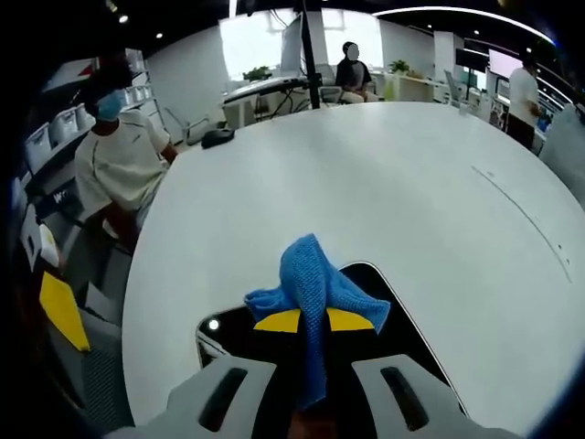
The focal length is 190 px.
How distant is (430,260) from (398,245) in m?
0.04

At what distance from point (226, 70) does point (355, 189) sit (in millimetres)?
4184

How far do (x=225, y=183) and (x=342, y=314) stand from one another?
0.861ft

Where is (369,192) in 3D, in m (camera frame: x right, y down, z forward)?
(0.080, -0.038, 0.220)

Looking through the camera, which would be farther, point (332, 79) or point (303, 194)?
point (332, 79)

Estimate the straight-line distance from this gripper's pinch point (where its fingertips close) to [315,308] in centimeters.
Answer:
2.6

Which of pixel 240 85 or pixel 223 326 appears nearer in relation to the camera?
pixel 223 326

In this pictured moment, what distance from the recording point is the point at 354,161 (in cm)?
27.3

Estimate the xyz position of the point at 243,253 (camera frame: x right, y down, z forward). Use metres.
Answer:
(-0.059, 0.030, 0.182)

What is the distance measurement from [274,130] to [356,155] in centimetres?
24.1

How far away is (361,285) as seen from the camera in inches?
5.47

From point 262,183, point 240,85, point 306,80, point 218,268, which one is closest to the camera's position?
point 218,268

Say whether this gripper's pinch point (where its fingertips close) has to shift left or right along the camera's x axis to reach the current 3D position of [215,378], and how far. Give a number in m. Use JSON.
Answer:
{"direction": "left", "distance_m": 0.042}

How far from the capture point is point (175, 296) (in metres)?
0.15

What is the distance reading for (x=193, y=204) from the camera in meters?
0.26

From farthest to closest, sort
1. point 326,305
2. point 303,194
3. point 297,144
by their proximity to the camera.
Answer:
1. point 297,144
2. point 303,194
3. point 326,305

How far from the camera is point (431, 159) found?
0.856 feet

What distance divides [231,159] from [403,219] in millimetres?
317

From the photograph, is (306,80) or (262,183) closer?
(262,183)

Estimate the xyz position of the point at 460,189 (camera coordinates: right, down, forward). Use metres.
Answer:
(0.221, -0.048, 0.202)

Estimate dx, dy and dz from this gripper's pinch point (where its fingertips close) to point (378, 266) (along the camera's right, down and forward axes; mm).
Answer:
(53, -19, 25)

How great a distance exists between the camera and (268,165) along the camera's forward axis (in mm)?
298

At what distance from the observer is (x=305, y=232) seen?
19.0 centimetres

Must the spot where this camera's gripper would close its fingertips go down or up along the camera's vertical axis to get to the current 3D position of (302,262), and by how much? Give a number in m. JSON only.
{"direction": "up", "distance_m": 0.030}

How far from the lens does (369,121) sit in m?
0.41

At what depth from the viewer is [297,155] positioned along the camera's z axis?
0.31m

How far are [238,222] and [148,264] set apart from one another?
141mm
